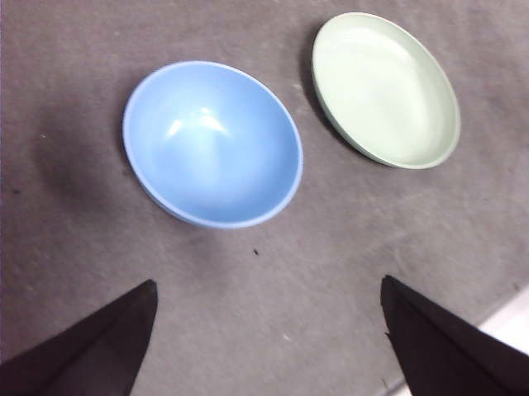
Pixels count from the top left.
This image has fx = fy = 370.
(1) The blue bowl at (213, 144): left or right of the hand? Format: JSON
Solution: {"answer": "left"}
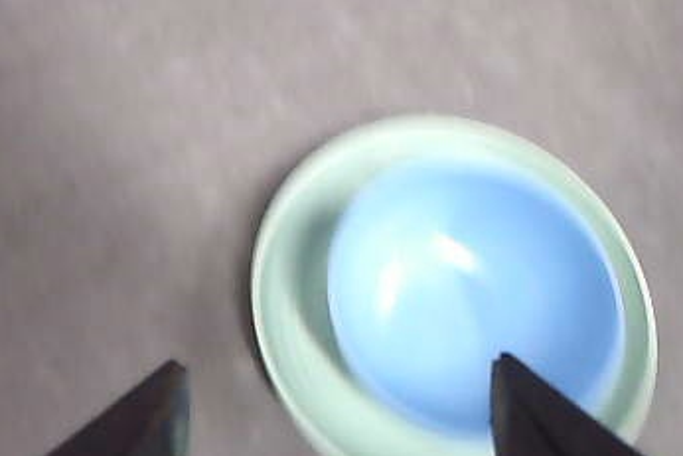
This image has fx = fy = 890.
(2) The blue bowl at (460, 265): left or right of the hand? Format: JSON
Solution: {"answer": "right"}
